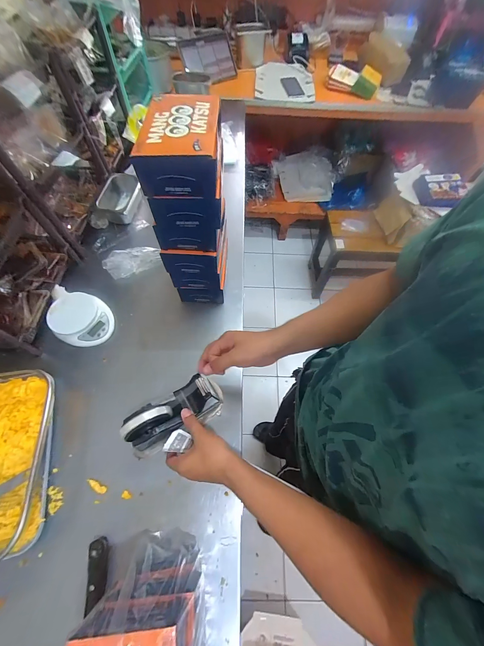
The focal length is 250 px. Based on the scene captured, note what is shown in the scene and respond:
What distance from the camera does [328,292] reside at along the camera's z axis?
5.736ft

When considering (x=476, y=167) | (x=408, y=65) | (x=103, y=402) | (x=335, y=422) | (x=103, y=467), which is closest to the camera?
(x=335, y=422)

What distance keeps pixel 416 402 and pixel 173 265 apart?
460 mm

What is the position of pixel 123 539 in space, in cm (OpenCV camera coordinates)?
(-19.9, 36.3, 43.2)

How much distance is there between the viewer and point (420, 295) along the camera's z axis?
238 mm

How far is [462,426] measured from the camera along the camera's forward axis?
0.567ft

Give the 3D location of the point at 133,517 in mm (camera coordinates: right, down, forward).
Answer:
(-188, 340, 448)

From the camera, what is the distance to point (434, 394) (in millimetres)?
199

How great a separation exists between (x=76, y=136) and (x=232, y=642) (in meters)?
1.101

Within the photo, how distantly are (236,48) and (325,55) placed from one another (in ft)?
1.680

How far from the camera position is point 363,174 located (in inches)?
66.49

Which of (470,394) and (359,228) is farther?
(359,228)

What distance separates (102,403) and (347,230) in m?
1.340

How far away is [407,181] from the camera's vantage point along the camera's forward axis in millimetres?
1190

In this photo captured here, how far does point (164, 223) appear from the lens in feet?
1.408

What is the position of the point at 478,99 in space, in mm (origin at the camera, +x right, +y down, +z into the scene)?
(1169, -1107, 1208)

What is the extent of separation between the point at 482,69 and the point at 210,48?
1.337m

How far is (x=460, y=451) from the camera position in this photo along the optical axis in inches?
6.67

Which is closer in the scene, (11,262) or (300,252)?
(11,262)

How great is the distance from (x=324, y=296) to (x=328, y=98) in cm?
105.6

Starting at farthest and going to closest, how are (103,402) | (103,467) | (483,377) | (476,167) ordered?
(476,167) → (103,402) → (103,467) → (483,377)

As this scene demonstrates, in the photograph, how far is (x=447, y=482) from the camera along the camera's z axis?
0.561 feet

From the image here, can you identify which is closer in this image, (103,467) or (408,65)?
(103,467)
